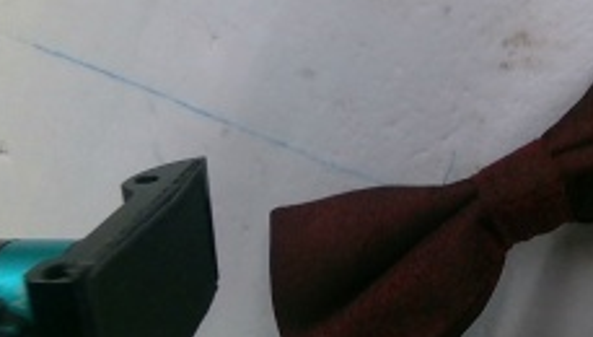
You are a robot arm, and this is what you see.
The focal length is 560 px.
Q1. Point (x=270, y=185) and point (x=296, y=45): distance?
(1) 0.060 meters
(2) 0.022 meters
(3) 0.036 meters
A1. (3) 0.036 meters

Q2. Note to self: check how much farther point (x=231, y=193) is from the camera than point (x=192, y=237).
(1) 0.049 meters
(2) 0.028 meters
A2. (1) 0.049 meters

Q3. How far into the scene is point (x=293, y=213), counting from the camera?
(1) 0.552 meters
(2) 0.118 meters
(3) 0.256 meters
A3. (2) 0.118 meters

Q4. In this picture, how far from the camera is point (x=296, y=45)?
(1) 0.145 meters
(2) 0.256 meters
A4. (1) 0.145 meters

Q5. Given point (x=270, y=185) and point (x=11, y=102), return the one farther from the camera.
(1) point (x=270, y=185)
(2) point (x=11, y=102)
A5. (2) point (x=11, y=102)

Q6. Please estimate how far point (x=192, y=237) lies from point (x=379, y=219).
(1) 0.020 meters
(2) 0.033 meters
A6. (2) 0.033 meters

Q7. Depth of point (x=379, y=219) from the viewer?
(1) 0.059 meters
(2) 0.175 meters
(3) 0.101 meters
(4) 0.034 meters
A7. (3) 0.101 meters

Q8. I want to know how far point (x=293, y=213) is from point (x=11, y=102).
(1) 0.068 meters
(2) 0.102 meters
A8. (2) 0.102 meters

